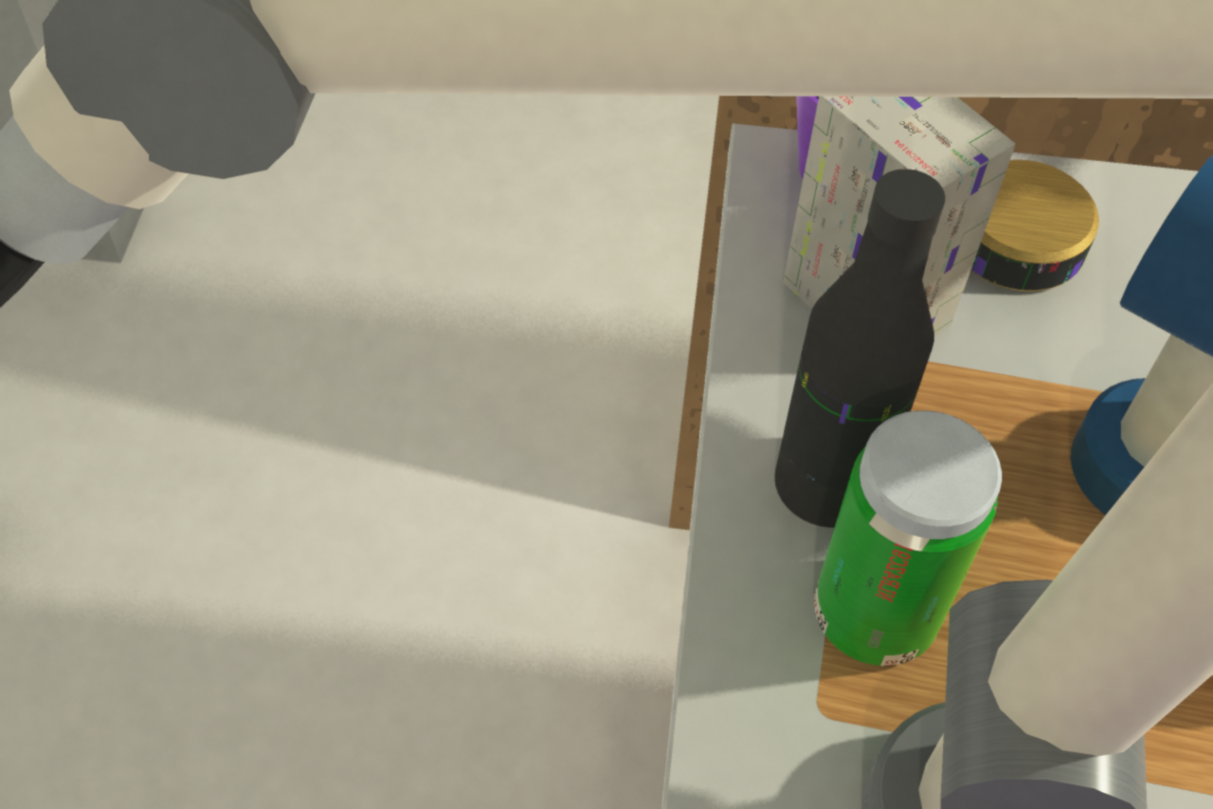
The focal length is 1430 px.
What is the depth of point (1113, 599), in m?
0.460
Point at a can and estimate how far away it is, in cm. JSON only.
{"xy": [1037, 229], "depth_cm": 85.9}
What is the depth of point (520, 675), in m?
1.677
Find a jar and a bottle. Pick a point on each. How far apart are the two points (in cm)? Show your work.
Jar: pixel (906, 535), depth ~ 62.8 cm
Bottle: pixel (861, 349), depth ~ 65.7 cm
Offset in the image plane ~ 8.5 cm
Depth offset = 65.7 - 62.8 = 2.9 cm
Straight-line distance = sqrt(offset in the image plane**2 + depth offset**2) = sqrt(8.5**2 + 2.9**2) = 9.0 cm
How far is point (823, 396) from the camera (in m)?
0.690
